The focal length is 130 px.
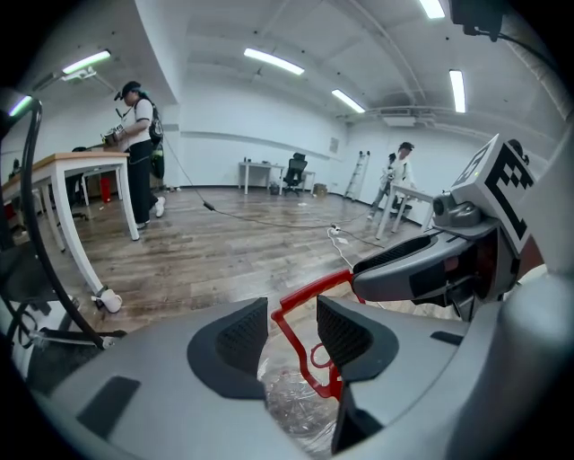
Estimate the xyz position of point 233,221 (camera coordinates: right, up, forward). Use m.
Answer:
(-0.705, 0.104, 1.554)

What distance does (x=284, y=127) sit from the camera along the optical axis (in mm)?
3619

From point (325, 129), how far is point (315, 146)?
0.788 m

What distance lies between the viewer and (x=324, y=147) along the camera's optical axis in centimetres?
458.8

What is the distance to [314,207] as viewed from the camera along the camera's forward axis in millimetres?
2897

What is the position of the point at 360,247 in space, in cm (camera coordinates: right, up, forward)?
(76.1, -19.6, 144.1)

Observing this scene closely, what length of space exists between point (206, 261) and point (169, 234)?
652 mm

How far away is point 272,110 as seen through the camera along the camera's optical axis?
3.217 m

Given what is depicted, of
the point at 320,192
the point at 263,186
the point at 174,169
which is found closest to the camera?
the point at 174,169

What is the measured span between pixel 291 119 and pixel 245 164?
225.1cm

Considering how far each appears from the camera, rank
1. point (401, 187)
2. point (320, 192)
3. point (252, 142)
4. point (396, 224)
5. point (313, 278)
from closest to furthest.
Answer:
point (313, 278)
point (401, 187)
point (396, 224)
point (252, 142)
point (320, 192)

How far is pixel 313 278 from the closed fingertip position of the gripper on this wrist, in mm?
841

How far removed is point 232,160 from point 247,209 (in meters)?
2.382

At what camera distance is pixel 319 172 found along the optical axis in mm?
5026

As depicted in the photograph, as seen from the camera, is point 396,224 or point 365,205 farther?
point 365,205

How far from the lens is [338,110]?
3.750m

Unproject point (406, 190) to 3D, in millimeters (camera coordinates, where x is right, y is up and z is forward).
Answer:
(1355, 478, 1308)

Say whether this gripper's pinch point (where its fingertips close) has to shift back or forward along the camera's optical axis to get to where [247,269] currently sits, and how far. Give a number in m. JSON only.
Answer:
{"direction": "forward", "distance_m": 0.758}

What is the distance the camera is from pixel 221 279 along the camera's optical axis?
2.407ft

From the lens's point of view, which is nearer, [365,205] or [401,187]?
[401,187]

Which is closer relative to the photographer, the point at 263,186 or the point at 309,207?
the point at 309,207

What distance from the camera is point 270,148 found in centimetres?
377.6

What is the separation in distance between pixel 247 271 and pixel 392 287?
0.873 meters

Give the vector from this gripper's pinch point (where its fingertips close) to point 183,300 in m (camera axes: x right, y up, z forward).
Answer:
(-0.567, -0.307, 0.433)

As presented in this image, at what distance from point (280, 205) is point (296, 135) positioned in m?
2.944

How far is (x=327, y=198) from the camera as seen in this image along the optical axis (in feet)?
14.782

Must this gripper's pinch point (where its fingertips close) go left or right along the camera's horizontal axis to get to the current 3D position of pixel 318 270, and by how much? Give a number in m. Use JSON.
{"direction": "right", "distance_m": 0.186}
